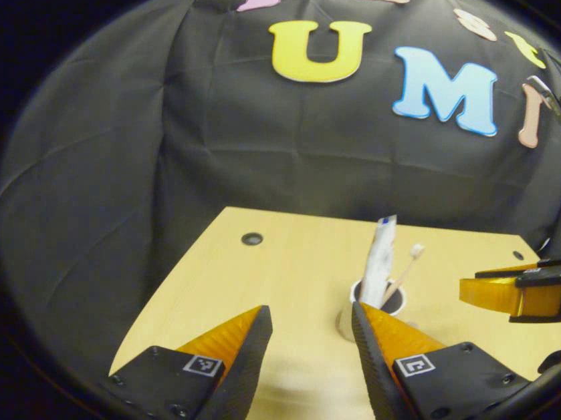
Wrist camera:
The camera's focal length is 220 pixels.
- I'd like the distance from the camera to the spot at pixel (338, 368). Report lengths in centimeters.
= 22.9
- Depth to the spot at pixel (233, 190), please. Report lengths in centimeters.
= 82.4
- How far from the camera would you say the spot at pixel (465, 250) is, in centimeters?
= 45.0
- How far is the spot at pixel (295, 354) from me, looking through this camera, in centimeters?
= 25.9
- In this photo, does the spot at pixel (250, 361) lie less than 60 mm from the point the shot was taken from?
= No.
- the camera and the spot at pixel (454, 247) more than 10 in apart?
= Yes.
